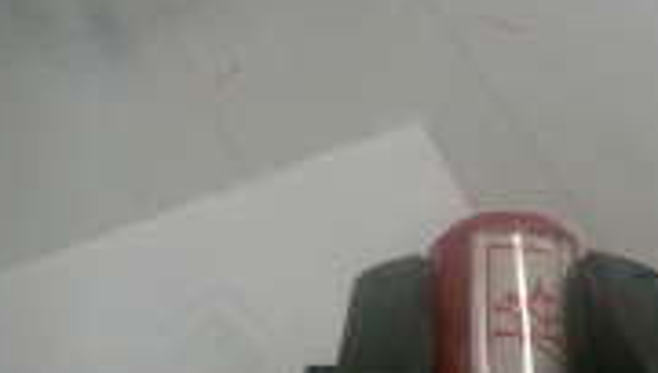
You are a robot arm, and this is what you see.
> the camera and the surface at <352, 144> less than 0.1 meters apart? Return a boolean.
False
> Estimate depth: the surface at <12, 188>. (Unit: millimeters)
267 millimeters or so.
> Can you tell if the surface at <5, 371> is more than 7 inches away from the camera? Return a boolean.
True
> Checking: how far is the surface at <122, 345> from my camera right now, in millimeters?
Roughly 229 millimeters from the viewpoint.
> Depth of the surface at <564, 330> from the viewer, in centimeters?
9.3 centimeters.
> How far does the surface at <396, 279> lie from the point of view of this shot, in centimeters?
Roughly 10.3 centimeters.
